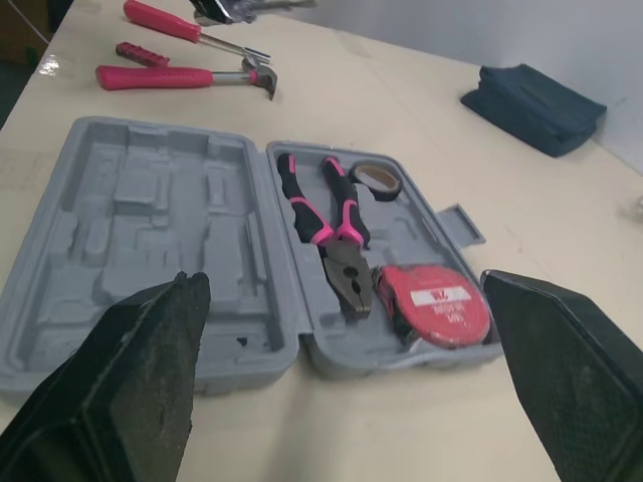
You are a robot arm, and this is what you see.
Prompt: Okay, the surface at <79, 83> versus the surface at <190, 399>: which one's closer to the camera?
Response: I'd say the surface at <190, 399>.

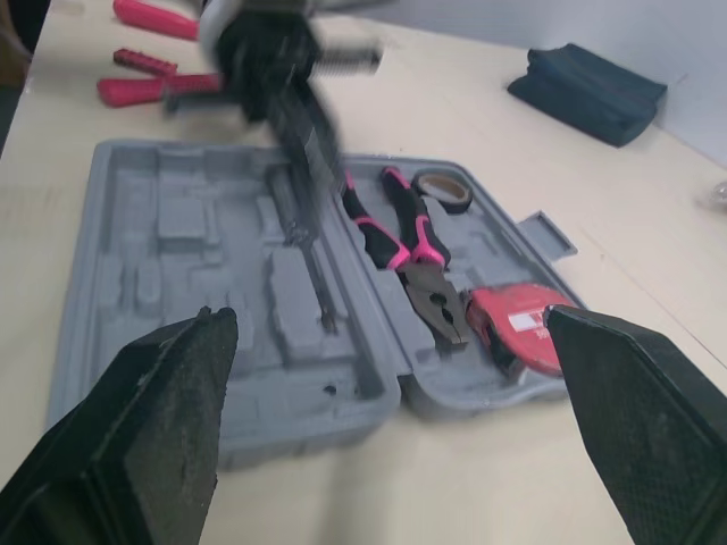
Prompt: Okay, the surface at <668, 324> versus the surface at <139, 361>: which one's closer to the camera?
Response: I'd say the surface at <139, 361>.

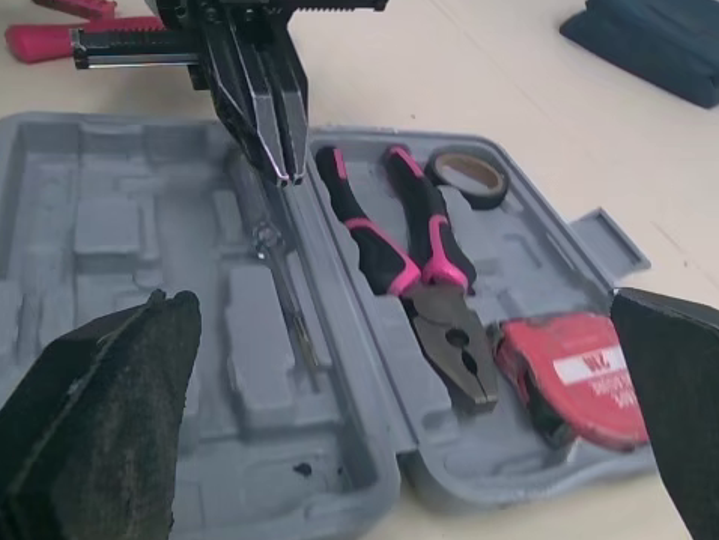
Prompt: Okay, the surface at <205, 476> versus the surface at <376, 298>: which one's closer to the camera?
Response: I'd say the surface at <205, 476>.

